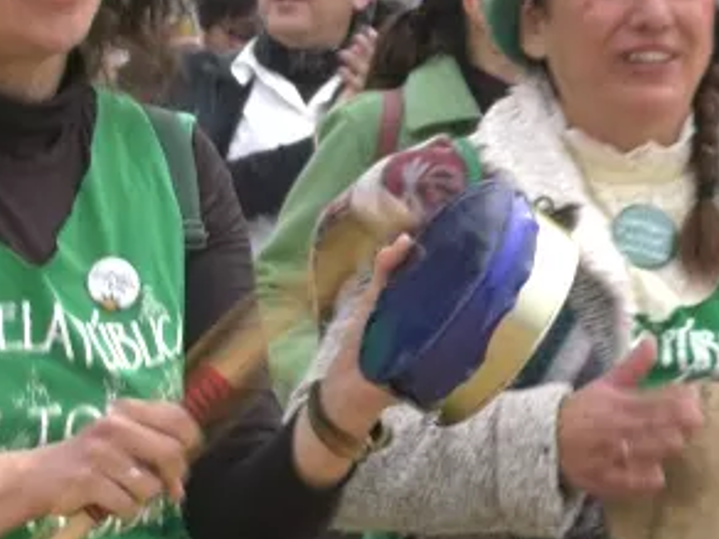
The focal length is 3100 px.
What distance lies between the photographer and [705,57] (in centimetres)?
372

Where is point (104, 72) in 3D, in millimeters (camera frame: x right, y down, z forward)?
(-279, -215, 3389)

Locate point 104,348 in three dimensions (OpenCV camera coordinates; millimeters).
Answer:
(-257, 79, 3128)

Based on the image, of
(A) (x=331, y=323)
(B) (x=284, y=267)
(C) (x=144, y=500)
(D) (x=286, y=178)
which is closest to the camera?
(C) (x=144, y=500)

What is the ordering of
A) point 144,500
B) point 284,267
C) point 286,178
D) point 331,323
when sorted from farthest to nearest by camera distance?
point 286,178, point 284,267, point 331,323, point 144,500

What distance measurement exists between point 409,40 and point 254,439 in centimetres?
237

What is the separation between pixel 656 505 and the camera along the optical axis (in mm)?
3443

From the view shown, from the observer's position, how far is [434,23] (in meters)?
5.58

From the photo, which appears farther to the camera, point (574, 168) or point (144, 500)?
point (574, 168)

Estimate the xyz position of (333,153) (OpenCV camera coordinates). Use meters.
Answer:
(-0.04, -0.18, 4.85)

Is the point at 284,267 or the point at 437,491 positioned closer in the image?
the point at 437,491

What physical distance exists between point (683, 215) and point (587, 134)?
0.52ft

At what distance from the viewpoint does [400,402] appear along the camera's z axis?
3069 mm

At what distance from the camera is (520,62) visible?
396 centimetres

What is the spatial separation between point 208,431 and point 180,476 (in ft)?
0.96

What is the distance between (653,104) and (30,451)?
1.10m

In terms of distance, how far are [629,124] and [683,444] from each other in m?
0.55

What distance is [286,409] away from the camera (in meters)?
3.57

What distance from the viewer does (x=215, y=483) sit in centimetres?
326

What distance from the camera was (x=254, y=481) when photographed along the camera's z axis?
3.19m

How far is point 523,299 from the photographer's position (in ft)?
9.99

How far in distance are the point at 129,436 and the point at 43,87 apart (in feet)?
1.96
